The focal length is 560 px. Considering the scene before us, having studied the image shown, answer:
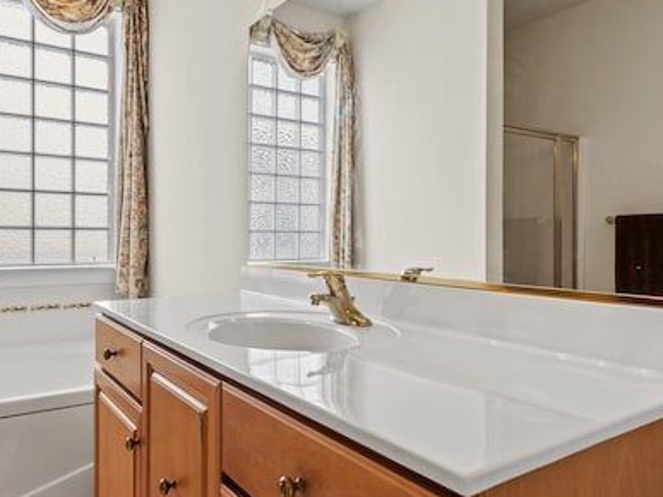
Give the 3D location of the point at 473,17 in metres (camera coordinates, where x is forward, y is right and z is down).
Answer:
(1.27, 0.31, -0.50)

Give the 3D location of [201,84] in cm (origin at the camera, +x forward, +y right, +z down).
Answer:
(253, -58, -72)

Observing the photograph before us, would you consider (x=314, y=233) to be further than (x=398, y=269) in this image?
Yes

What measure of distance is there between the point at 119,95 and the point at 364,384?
2991 mm

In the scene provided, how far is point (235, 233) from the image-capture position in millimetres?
2221

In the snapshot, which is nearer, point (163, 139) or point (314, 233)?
point (314, 233)

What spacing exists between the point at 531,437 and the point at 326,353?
50 centimetres

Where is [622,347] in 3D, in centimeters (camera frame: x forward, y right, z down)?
(92, 48, 16)

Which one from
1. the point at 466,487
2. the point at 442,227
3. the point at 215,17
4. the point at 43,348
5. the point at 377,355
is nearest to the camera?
the point at 466,487

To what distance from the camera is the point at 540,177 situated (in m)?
1.12

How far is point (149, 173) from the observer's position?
10.5 feet

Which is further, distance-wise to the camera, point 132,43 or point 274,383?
point 132,43

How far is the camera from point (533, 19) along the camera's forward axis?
1.14m

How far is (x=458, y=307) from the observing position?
1.23m

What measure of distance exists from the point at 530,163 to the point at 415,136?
0.38m

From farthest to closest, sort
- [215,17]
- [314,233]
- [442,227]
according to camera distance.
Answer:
[215,17]
[314,233]
[442,227]

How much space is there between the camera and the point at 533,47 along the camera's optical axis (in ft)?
3.75

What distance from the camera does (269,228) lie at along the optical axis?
6.61ft

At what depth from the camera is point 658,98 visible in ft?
3.09

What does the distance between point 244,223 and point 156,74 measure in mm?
1430

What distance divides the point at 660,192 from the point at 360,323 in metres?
0.71

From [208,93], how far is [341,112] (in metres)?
0.98

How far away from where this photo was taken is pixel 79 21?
3053mm
